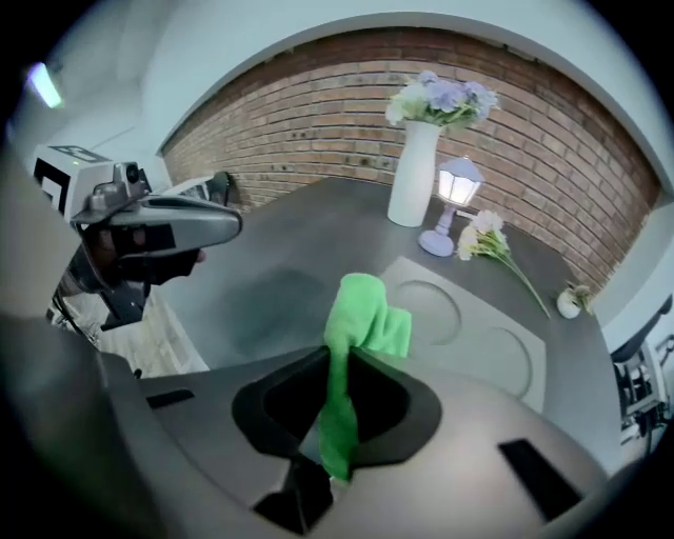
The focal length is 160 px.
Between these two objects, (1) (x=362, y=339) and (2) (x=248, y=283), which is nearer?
(1) (x=362, y=339)

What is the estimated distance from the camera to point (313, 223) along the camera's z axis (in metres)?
0.38

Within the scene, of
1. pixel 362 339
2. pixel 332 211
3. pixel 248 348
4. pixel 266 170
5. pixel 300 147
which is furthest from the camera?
pixel 266 170

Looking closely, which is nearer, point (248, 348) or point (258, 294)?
point (248, 348)

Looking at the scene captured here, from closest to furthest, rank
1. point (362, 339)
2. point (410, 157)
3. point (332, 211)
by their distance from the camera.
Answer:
point (362, 339) < point (410, 157) < point (332, 211)

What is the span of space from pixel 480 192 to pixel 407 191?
0.44 metres

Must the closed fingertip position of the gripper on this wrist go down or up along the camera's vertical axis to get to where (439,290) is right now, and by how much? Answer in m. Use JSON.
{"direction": "up", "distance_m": 0.030}

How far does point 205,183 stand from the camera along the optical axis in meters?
1.16

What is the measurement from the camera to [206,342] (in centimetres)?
16.8

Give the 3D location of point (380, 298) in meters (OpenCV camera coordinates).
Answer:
(0.034, 0.023, 0.130)

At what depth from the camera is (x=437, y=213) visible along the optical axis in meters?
0.45

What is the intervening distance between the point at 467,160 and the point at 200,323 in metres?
0.49

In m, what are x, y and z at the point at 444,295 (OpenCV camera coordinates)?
(0.124, 0.029, 0.168)

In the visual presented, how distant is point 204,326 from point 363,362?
23.6 centimetres

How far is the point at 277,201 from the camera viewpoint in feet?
1.64

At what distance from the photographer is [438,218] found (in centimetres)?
42.2

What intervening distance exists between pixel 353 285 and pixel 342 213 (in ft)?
1.11

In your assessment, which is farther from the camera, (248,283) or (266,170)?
(266,170)

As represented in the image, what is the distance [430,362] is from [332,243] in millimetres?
262

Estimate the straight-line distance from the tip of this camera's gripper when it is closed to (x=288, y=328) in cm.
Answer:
10.6

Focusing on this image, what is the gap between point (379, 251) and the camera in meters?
0.30

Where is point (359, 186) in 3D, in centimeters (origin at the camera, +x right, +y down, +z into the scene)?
(8.1, -34.7, 60.8)

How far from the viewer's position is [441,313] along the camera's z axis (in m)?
0.15

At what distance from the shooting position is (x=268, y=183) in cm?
96.0

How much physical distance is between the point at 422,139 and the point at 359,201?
0.27 metres

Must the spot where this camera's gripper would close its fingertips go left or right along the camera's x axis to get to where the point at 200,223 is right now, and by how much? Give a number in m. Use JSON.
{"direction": "left", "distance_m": 0.097}

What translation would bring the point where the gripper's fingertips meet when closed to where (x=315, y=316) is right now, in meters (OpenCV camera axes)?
(-0.026, 0.008, 0.099)
